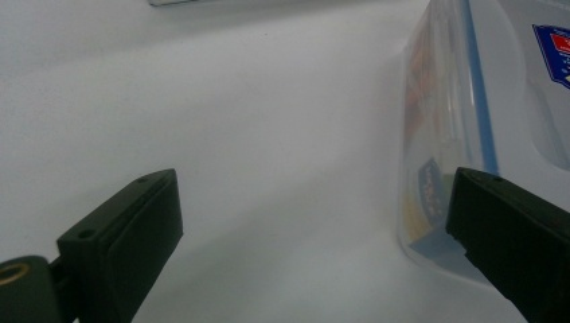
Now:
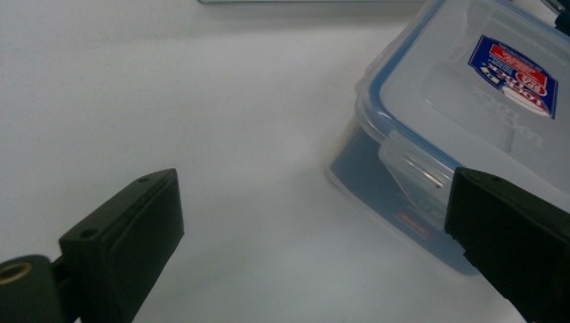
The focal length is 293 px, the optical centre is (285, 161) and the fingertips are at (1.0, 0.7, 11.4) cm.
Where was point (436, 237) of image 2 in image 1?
[440, 247]
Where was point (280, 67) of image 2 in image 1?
[246, 67]
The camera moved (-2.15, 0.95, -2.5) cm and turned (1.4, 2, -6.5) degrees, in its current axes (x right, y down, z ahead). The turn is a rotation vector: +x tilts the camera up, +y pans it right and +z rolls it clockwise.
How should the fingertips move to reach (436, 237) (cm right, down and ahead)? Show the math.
Same point in image 1: (440, 247)
Lens distortion: small
With the camera's turn undone = (440, 247) rotated by (-1.4, -2, 6.5) degrees = (417, 270)
Shift in y = 270 - 237 = 33 px
Pixels from centre = 270 - 161 = 109 px
Depth = (focal length * move down - pixels from centre * move ahead) / shift = (293 * 0.95 - 109 * (-2.5)) / 33 = (278.35 - (-272.5)) / 33 = 550.85 / 33 = 16.7 cm
Right of the camera = (x - centre x) * depth / focal length = (436 - 285) * 16.7 / 293 = 8.6 cm
Down from the camera = (y - centre y) * depth / focal length = (237 - 161) * 16.7 / 293 = 4.3 cm
From the fingertips = (right, down, depth) - fingertips = (8.6, 4.3, 16.7) - (1.0, 0.7, 11.4) = (7.6, 3.6, 5.3) cm
If I closed now, would that point be between the fingertips? no
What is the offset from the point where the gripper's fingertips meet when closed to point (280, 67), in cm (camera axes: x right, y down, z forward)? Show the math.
Same point in image 1: (246, 67)
Lens distortion: small
With the camera's turn undone = (246, 67) rotated by (-1.4, -2, 6.5) degrees = (246, 70)
Shift in x = 246 - 280 = -34 px
Pixels from centre = 246 - 285 = -39 px
Depth = (focal length * move right - pixels from centre * move ahead) / shift = (293 * (-2.15) - (-39) * (-2.5)) / (-34) = (-629.95 - 97.5) / (-34) = -727.45 / (-34) = 21.4 cm
Right of the camera = (x - centre x) * depth / focal length = (280 - 285) * 21.4 / 293 = -0.4 cm
Down from the camera = (y - centre y) * depth / focal length = (67 - 161) * 21.4 / 293 = -6.9 cm
From the fingertips = (right, down, depth) - fingertips = (-0.4, -6.9, 21.4) - (1.0, 0.7, 11.4) = (-1.4, -7.6, 10.0) cm
If I closed now, would that point be between the fingertips? no
